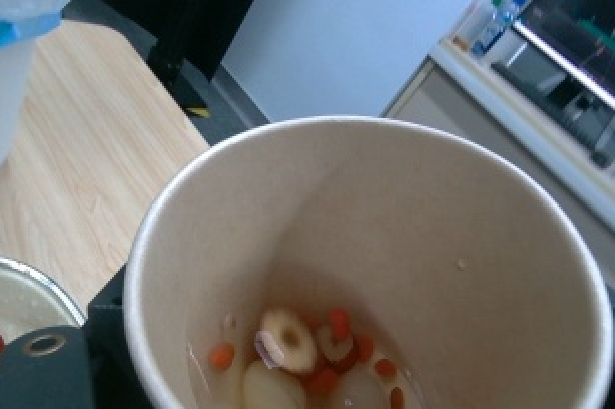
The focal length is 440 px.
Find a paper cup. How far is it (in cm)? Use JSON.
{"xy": [367, 285], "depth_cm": 13.3}
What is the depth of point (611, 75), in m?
1.424
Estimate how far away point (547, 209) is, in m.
0.079
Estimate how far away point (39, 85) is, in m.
0.462
